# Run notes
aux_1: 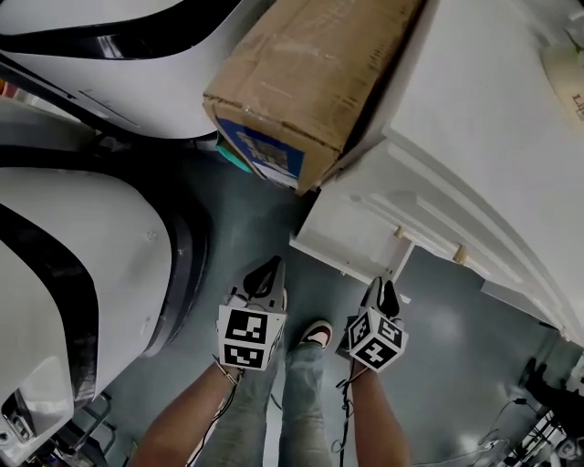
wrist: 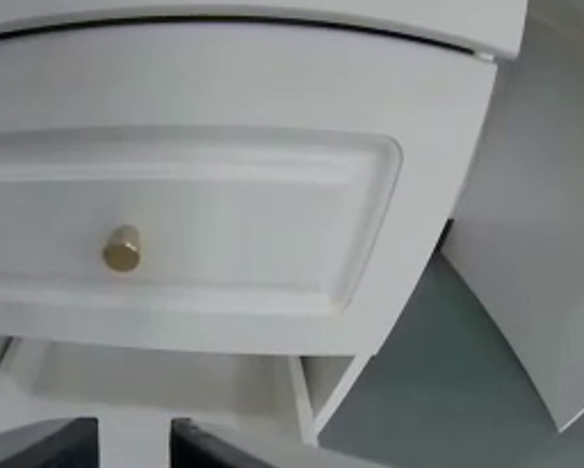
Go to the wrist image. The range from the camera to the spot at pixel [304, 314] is 24.2 centimetres.
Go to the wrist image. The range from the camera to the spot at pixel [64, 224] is 16.3 centimetres.
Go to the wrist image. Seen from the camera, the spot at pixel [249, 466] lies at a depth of 7.5 centimetres.
